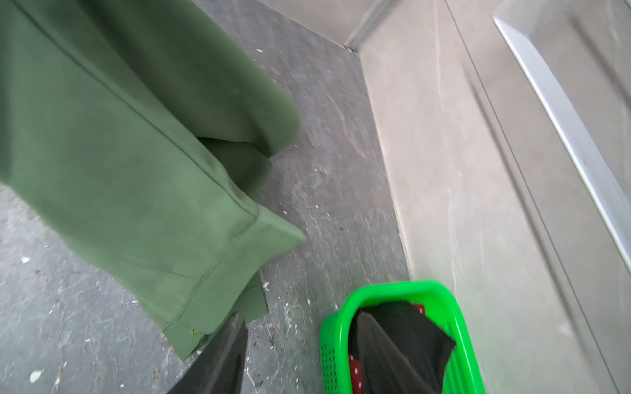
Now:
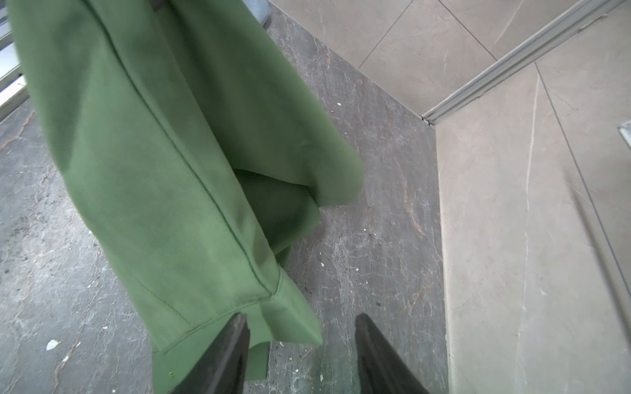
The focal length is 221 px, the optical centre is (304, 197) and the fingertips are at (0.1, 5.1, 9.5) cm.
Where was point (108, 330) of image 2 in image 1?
[92, 341]
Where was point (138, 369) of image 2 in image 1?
[139, 359]
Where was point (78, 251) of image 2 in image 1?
[19, 285]
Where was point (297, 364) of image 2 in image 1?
[285, 300]
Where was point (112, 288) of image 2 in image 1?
[79, 304]
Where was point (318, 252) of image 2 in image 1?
[278, 203]
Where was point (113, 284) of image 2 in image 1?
[77, 301]
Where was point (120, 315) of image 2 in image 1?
[99, 324]
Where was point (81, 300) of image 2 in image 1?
[48, 326]
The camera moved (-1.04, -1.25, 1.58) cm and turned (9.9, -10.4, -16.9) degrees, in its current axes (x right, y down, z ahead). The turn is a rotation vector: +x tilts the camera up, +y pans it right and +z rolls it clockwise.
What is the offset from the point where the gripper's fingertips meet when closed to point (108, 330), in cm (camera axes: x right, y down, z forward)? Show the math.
Same point in image 1: (92, 341)
Lens distortion: small
With the camera's turn undone = (92, 341) rotated by (-9.9, 10.4, 16.9) degrees = (108, 310)
Shift in y = 310 − 330 = -20 px
Pixels from centre = 310 − 197 = 113 px
Depth = (focal length × move down − pixels from centre × move ahead) ÷ shift = (221 × (-1.25) − 113 × 1.58) ÷ (-20) = (-276.25 − 178.54) ÷ (-20) = -454.79 ÷ (-20) = 22.7 cm
Right of the camera ≈ -20.1 cm
Down from the camera ≈ 12.7 cm
Offset = (right, down, depth) − fingertips = (-20.1, 12.7, 22.7) − (0.1, 5.1, 9.5) = (-20.2, 7.6, 13.2) cm
Would closing now pinch that exact spot? no
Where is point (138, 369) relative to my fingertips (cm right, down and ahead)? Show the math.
Same point in image 1: (139, 359)
Lens distortion: small
With the camera's turn undone = (139, 359) rotated by (-9.9, 10.4, 16.9) degrees = (136, 345)
Shift in y = 345 − 369 = -24 px
Pixels from centre = 345 − 197 = 148 px
Depth = (focal length × move down − pixels from centre × move ahead) ÷ shift = (221 × (-1.25) − 148 × 1.58) ÷ (-24) = (-276.25 − 233.84) ÷ (-24) = -510.09 ÷ (-24) = 21.3 cm
Right of the camera ≈ -16.0 cm
Down from the camera ≈ 15.6 cm
Offset = (right, down, depth) − fingertips = (-16.0, 15.6, 21.3) − (0.1, 5.1, 9.5) = (-16.1, 10.5, 11.8) cm
Would closing now pinch that exact spot? no
